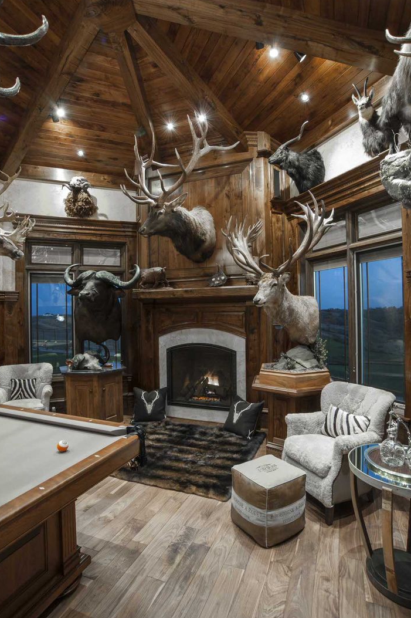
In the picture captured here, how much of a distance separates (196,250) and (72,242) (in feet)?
6.75

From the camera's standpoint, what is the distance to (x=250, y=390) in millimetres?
4448

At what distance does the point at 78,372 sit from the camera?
4227 mm

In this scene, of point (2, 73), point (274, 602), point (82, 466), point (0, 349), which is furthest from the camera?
point (0, 349)

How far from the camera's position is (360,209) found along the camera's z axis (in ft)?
12.0

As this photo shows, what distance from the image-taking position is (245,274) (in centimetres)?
416

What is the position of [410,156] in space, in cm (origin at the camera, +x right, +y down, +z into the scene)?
(109, -81, 176)

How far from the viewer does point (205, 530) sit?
2427mm

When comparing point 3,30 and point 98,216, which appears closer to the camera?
point 3,30

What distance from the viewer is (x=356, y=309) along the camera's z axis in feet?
12.1

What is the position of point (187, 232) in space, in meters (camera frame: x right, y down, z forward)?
(-0.23, -0.98, 4.26)

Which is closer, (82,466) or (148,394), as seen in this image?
(82,466)

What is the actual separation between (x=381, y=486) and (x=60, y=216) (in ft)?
16.6

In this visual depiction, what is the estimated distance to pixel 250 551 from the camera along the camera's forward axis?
7.26ft

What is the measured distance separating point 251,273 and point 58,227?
318cm

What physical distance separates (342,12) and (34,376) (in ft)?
16.5

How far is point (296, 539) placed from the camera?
233cm

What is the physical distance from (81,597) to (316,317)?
3.04m

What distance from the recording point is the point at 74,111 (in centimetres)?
443

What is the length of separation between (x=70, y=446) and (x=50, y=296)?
385 centimetres

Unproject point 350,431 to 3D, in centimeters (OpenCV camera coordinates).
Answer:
(117, 98, 266)

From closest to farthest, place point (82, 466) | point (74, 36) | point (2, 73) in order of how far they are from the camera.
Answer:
1. point (82, 466)
2. point (74, 36)
3. point (2, 73)

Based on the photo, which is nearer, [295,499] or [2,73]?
[295,499]
